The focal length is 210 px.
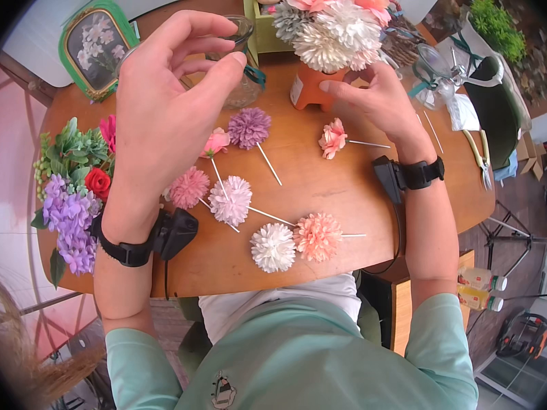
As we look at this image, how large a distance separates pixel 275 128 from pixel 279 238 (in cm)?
17.5

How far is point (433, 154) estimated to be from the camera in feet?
0.66

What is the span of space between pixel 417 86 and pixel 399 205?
0.18 metres

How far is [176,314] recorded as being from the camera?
1.00 metres

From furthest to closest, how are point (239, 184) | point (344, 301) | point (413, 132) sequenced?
point (344, 301) → point (239, 184) → point (413, 132)

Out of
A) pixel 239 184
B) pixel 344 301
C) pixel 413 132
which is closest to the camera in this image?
pixel 413 132

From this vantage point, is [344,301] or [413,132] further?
[344,301]

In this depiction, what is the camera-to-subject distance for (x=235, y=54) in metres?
0.13

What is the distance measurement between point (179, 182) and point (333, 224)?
21.4cm

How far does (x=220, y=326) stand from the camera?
461 mm

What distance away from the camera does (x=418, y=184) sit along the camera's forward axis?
227 mm

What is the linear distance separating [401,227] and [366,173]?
0.349 ft

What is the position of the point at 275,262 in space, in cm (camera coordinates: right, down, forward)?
(0.3, 7.4, 26.2)

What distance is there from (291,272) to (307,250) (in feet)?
0.19

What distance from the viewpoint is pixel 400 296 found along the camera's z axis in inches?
18.22

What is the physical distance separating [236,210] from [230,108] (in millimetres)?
172

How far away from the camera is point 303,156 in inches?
12.40

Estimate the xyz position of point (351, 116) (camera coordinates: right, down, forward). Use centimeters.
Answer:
(12.6, -14.6, 30.6)

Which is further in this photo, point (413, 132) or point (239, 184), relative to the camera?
point (239, 184)

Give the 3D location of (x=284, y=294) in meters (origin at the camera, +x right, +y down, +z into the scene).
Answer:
(0.027, 0.217, 0.478)

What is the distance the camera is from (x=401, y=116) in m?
0.20

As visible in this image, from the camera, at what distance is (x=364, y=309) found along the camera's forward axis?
496mm
